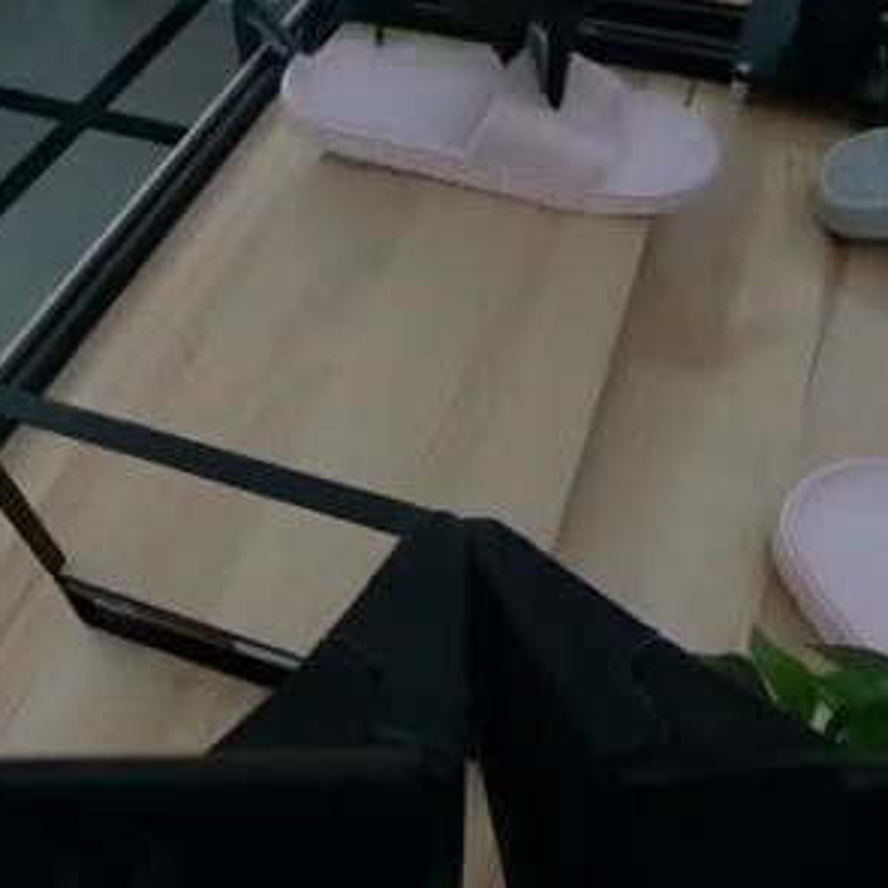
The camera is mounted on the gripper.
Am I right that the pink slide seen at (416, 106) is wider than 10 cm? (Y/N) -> N
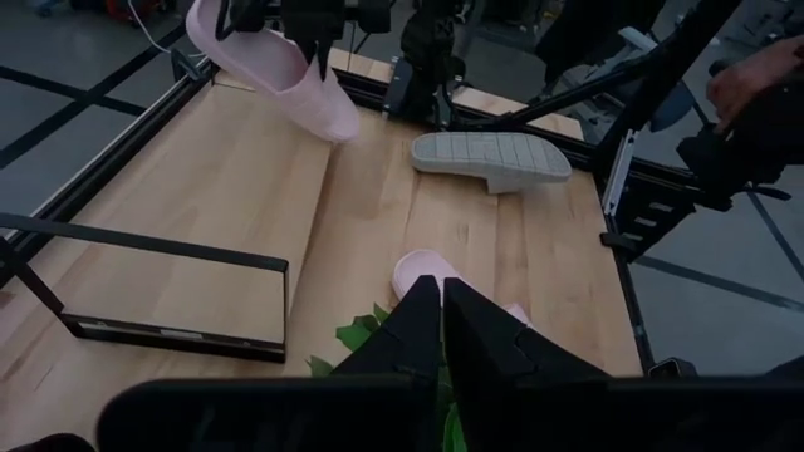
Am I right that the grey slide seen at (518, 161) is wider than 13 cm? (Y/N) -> N
